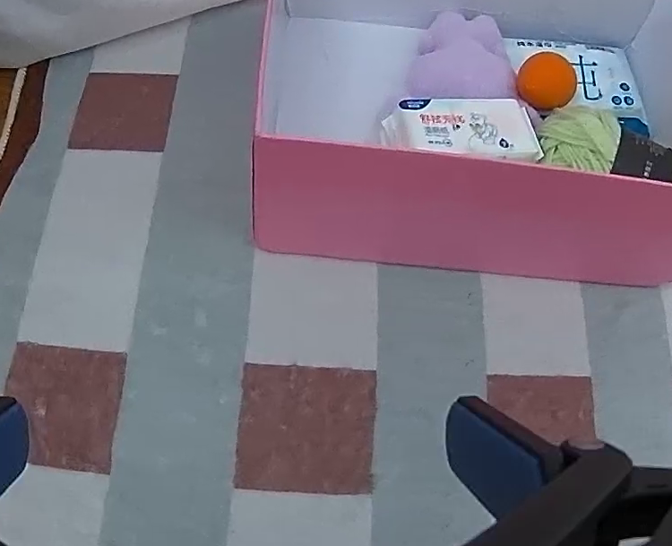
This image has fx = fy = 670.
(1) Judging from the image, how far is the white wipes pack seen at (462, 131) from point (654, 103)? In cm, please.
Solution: 18.4cm
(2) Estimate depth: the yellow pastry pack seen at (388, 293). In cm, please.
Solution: I'd need a view that shows the yellow pastry pack, and this one doesn't.
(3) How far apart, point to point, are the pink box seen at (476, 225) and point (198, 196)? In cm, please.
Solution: 16.7cm
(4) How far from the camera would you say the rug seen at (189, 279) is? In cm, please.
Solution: 37.3cm
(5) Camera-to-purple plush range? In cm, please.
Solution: 42.0cm
